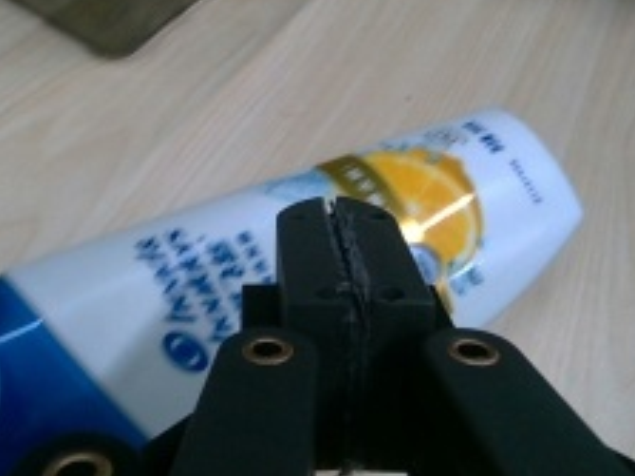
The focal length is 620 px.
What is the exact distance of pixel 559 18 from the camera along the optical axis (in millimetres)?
289

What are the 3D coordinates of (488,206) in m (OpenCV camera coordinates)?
(0.045, -0.008, 0.166)

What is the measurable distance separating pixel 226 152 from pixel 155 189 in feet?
0.090

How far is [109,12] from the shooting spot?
193 mm

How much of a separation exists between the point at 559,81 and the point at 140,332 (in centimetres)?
21.6

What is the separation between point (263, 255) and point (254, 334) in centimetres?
6.3

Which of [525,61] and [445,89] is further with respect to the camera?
[525,61]

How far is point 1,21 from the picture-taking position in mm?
206

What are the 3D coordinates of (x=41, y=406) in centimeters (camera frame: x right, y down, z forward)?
(-5.1, 3.1, 11.2)

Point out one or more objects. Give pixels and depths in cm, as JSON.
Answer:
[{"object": "bottle", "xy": [106, 317], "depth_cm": 12.4}]

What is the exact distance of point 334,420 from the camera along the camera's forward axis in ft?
0.263

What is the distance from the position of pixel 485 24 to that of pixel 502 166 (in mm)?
125

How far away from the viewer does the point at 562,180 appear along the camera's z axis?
0.180 m

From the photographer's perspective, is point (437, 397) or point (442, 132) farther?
point (442, 132)

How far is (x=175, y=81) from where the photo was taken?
0.211 metres

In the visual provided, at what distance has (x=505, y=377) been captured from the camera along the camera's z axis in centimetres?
6.8

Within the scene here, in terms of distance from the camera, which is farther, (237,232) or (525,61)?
(525,61)

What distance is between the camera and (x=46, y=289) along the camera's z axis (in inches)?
4.90
